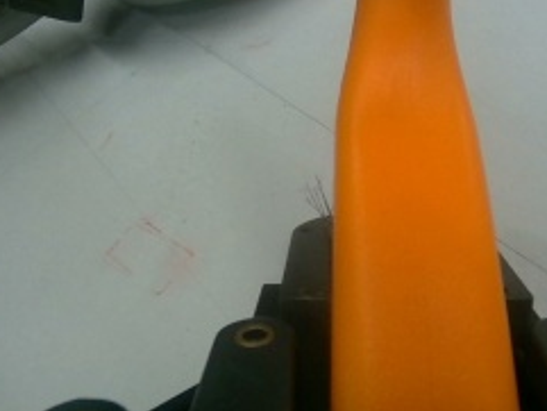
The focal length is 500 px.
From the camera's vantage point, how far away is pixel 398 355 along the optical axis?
6.6cm

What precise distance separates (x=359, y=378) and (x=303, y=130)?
187 millimetres

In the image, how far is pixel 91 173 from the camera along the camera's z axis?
284 millimetres

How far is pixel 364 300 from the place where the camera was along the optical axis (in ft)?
0.23

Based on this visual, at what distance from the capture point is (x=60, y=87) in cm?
34.9

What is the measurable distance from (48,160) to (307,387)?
271mm

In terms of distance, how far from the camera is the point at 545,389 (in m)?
0.06

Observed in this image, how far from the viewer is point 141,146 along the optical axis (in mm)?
282

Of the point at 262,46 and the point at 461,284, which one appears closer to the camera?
the point at 461,284

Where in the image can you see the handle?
[416,239]

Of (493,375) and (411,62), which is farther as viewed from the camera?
(411,62)

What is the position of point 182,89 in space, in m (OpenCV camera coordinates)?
(-0.051, -0.067, 0.299)

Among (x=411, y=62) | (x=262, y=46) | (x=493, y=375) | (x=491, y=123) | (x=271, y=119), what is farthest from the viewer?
(x=262, y=46)

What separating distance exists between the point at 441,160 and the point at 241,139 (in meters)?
0.18

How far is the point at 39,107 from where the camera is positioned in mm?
343

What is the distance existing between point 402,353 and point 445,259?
16mm

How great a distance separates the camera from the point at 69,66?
36.1 centimetres

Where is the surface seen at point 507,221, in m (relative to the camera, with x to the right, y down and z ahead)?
(0.088, 0.006, 0.176)
